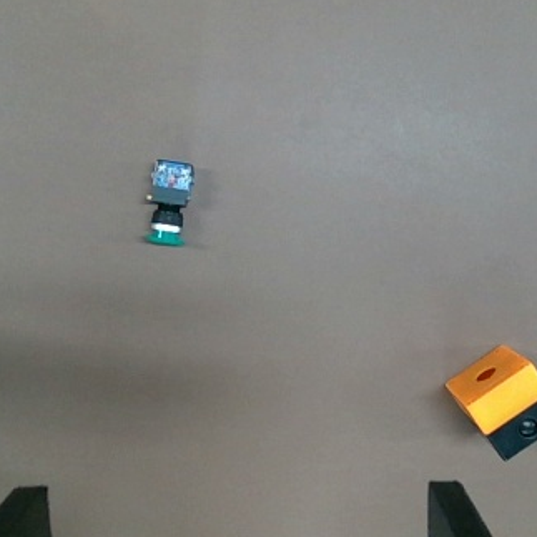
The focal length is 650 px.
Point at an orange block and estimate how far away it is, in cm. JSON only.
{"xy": [497, 389], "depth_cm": 57.8}
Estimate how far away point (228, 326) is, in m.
0.643
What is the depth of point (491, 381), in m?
0.597
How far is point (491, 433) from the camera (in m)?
0.580
